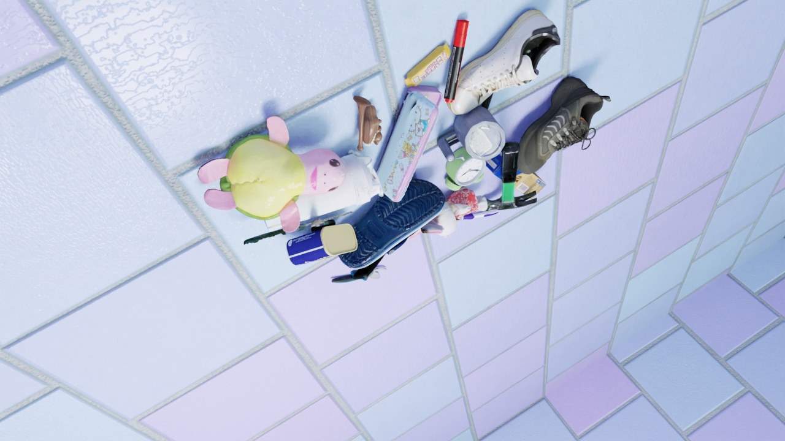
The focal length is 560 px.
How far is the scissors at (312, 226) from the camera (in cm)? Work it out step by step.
Opposite edges: (243, 243), (352, 212)
Physical span parallel to the image plane ≈ 21.2 cm
Span in the image = √((352 - 243)² + (243 - 212)²) = 113 px
Depth = focal length × physical span / span in the image = 560 × 21.2 / 113 = 105.1 cm
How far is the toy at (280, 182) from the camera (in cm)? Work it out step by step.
Opposite edges: (285, 124), (207, 204)
Physical span parallel to the image plane ≈ 18.6 cm
Span in the image = √((285 - 207)² + (204 - 124)²) = 112 px
Depth = focal length × physical span / span in the image = 560 × 18.6 / 112 = 93.0 cm
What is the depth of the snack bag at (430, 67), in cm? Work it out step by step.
Opposite edges: (405, 84), (449, 47)
Physical span parallel to the image plane ≈ 10.3 cm
Span in the image = √((449 - 405)² + (84 - 47)²) = 57 px
Depth = focal length × physical span / span in the image = 560 × 10.3 / 57 = 101.2 cm
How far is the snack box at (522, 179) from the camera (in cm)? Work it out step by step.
Opposite edges: (497, 155), (538, 193)
Physical span parallel to the image plane ≈ 13.0 cm
Span in the image = √((538 - 497)² + (193 - 155)²) = 56 px
Depth = focal length × physical span / span in the image = 560 × 13.0 / 56 = 130.0 cm
